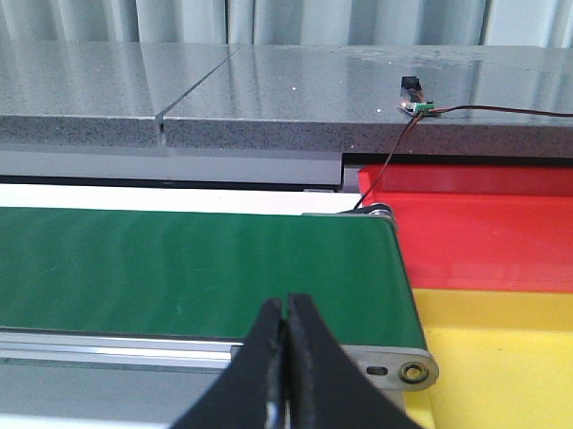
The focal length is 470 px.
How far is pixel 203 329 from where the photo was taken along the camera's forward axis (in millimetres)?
274

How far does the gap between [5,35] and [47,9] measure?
13.5 cm

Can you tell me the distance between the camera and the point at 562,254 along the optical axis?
0.47 meters

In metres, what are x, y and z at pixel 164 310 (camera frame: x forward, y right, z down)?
(0.289, -0.075, 0.059)

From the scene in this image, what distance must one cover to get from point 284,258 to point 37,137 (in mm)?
412

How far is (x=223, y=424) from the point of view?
0.07 m

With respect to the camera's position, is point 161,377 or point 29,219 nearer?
point 161,377

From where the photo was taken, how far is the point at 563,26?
43.66 inches

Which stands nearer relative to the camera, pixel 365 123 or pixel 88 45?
pixel 365 123

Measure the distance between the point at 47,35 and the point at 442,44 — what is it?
1069 millimetres

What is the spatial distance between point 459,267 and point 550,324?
98mm

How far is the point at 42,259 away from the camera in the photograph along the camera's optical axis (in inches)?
13.34

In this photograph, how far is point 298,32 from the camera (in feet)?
4.02

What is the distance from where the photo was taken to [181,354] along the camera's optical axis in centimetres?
27.2

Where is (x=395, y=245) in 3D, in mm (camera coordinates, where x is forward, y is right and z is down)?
(355, 82, 23)

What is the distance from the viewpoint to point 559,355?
0.35m

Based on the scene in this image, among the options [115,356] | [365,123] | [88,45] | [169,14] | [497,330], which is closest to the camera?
[115,356]

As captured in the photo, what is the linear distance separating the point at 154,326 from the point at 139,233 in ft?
0.37

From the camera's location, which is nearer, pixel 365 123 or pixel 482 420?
pixel 482 420

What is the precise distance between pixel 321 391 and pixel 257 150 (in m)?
0.51

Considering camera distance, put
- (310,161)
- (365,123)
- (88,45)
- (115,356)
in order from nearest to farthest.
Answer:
1. (115,356)
2. (365,123)
3. (310,161)
4. (88,45)

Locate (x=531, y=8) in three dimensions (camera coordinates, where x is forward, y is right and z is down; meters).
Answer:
(1.107, 0.577, -0.487)

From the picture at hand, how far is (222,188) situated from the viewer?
61.9cm
